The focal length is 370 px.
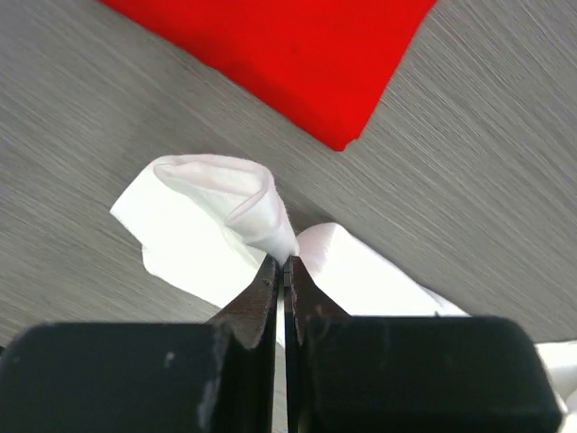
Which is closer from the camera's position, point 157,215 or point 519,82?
point 157,215

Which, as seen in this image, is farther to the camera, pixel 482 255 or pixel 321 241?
pixel 482 255

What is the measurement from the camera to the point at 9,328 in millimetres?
282

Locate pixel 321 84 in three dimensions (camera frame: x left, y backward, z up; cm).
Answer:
(-2.5, -28.1, 10.0)

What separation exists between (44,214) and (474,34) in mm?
385

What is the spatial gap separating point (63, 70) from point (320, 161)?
0.202m

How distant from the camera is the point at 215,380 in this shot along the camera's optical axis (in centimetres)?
3.3

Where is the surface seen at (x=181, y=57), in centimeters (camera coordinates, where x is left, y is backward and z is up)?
(8.1, -27.9, 12.0)

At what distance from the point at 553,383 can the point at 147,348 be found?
1.653ft

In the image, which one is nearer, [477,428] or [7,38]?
[477,428]

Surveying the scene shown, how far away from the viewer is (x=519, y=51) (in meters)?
0.336

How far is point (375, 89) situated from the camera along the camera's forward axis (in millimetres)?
284

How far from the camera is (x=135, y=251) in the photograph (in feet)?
0.959

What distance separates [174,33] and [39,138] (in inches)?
4.88

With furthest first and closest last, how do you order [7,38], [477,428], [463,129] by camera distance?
[463,129]
[7,38]
[477,428]

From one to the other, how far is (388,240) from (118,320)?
9.46 inches

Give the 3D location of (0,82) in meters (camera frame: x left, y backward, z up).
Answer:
(0.201, -0.258, 0.093)

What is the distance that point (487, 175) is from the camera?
348 mm

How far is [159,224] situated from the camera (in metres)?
0.267

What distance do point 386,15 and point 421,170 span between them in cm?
13.3

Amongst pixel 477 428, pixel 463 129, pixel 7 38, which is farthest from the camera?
pixel 463 129

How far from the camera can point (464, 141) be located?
1.107ft

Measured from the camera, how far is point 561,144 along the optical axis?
36.0 centimetres
